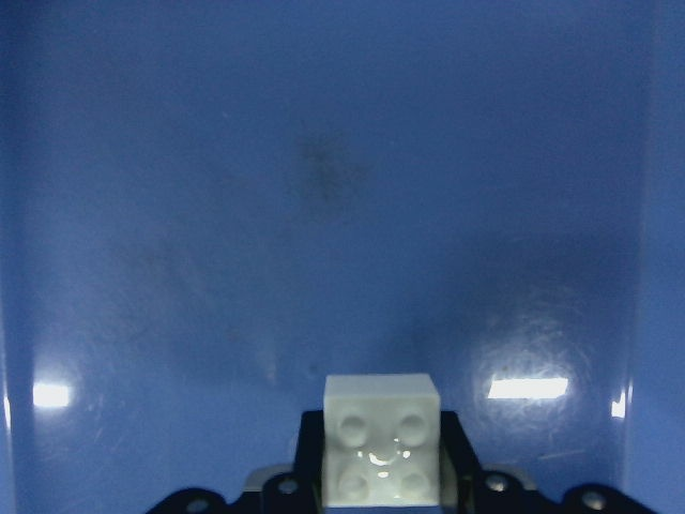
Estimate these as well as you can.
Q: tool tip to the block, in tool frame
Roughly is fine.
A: 0 cm to the left; 2 cm up; 3 cm back
